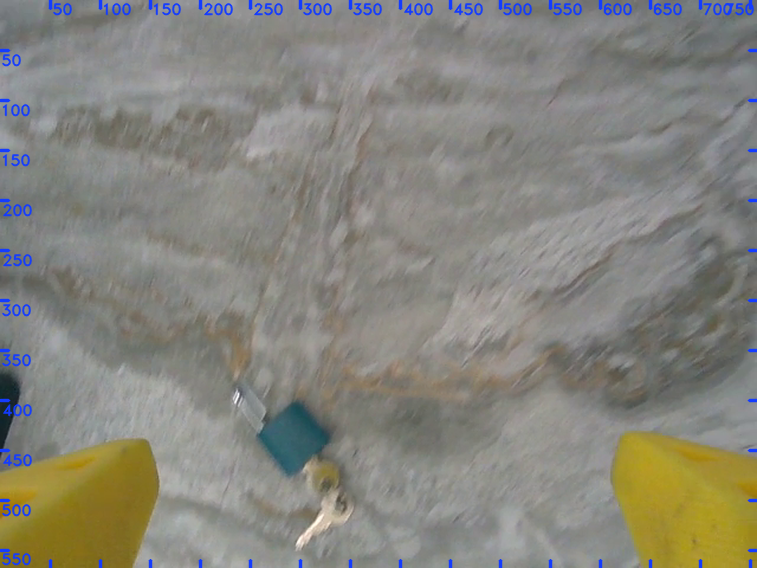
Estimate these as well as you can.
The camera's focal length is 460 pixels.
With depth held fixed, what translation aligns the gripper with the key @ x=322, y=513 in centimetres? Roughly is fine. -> Left: 3 cm, down: 11 cm
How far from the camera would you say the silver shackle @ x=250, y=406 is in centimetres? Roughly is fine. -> ~22 cm
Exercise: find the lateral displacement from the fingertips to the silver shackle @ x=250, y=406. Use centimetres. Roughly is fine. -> Left: 6 cm
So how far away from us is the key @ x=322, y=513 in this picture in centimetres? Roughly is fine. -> ~20 cm
